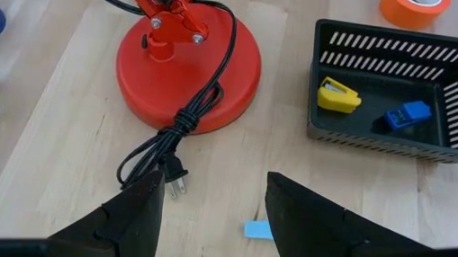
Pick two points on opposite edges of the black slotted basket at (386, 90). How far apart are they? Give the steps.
Physical size ≈ 11.2 cm
Opposite edges: (385, 150), (401, 30)
Size in pixels = √((401 - 385)² + (150 - 30)²) = 121 px
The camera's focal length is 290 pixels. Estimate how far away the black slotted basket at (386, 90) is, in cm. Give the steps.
Depth = focal length × physical size / size in pixels = 290 × 11.2 / 121 = 26.8 cm
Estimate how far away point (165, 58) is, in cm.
28.2
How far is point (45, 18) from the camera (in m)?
0.347
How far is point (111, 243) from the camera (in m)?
0.057
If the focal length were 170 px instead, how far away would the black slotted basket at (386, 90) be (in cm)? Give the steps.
Depth = focal length × physical size / size in pixels = 170 × 11.2 / 121 = 15.7 cm
